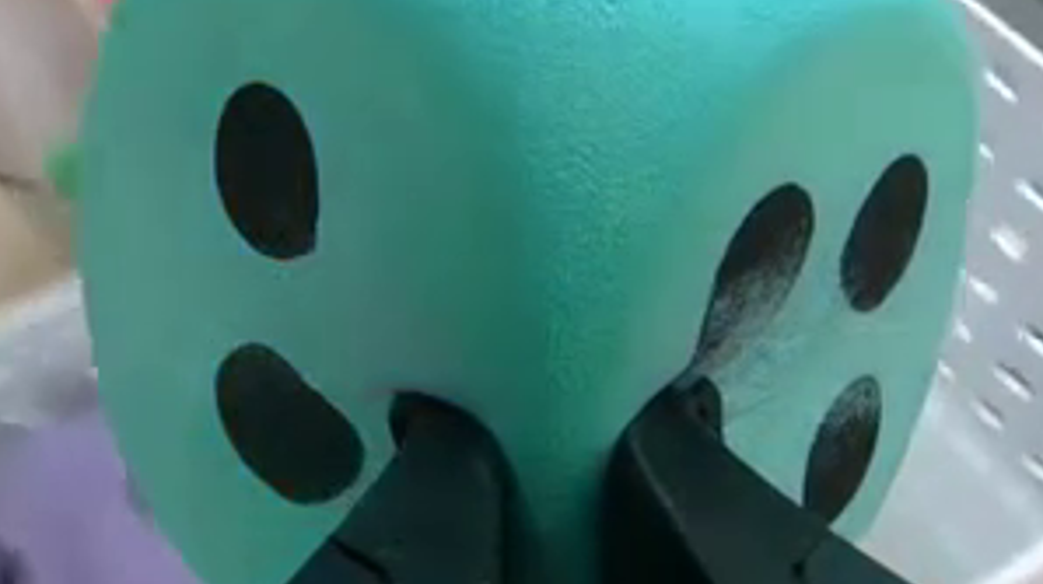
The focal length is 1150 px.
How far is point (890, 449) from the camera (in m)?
0.145
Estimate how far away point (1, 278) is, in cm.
38.4
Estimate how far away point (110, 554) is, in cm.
21.2
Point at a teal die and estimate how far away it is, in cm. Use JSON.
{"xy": [526, 162], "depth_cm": 9.0}
